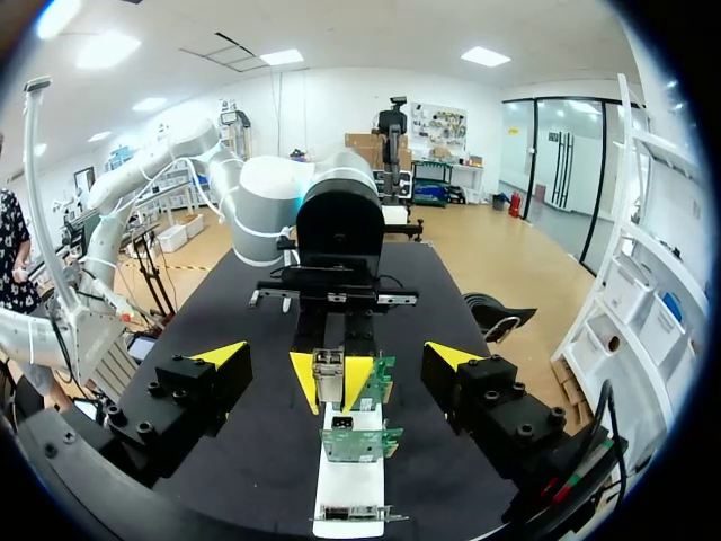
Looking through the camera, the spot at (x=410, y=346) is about 0.4 m away.
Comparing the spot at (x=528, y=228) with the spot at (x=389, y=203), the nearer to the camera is the spot at (x=389, y=203).
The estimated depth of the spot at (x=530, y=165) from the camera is 3.0 m.
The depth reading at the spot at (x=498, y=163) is 3.8 m.
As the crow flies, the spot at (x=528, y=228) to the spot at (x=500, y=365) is 4.1 m.
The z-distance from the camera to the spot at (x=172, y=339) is 0.4 m.
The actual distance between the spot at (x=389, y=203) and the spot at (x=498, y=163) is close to 3.2 m.
